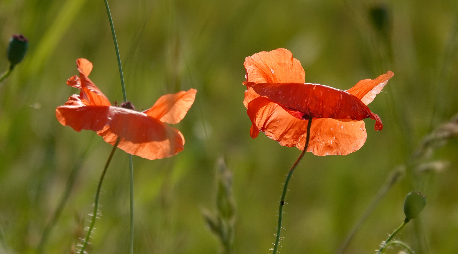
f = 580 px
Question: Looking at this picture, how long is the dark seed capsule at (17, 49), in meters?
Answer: about 0.016 meters

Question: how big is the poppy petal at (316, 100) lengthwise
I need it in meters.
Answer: about 0.056 meters

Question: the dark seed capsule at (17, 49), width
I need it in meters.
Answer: about 0.008 meters

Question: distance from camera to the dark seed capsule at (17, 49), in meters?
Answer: about 0.254 meters

